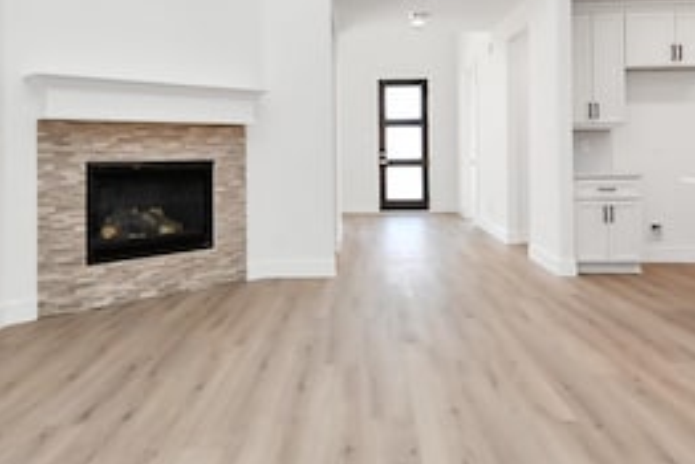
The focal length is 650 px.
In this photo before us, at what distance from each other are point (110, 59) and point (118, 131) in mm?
512

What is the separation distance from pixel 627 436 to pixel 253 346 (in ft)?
6.35

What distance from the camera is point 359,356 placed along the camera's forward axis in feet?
11.6

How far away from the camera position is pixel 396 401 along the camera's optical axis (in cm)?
291

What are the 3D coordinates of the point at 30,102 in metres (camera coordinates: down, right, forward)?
(-0.86, -2.04, 4.07)

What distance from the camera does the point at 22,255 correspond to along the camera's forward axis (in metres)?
4.15

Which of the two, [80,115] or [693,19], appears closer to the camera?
[80,115]

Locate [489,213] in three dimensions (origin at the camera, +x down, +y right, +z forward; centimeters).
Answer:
(-31, 185, 865)

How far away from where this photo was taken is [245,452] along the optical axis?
2446 millimetres

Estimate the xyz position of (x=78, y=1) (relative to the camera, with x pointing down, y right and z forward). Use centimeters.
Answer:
(-156, -181, 415)

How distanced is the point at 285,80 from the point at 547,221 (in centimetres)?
263

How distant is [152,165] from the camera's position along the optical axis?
190 inches

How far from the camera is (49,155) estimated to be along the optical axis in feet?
13.8

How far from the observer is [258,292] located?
5.07 metres

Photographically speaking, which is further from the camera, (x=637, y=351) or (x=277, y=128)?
(x=277, y=128)

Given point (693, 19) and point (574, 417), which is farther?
point (693, 19)

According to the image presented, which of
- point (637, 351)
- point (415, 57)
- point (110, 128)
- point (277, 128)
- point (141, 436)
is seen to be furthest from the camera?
point (415, 57)

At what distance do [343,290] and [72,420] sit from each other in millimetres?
2674

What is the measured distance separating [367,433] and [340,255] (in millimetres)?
4288

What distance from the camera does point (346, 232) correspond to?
28.7 ft

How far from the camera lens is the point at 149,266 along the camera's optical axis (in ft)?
16.0

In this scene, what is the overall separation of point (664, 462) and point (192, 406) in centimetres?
179

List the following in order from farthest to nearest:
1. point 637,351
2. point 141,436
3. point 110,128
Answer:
point 110,128 > point 637,351 > point 141,436
